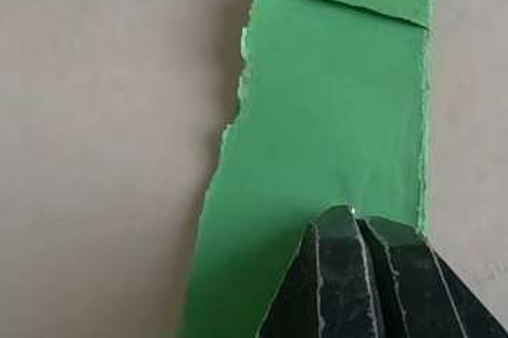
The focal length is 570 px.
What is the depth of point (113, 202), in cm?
10.3
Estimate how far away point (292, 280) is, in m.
0.076
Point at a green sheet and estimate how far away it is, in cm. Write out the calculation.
Pixel: (328, 132)
Opposite edges: (240, 82), (426, 126)
Size in pixels = √((426 − 240)² + (126 − 82)²) = 191 px
Real size ≈ 3.9 cm
Distance = focal length × real size / size in pixels = 570 × 3.9 / 191 = 11.6 cm
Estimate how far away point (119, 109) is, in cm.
11.1
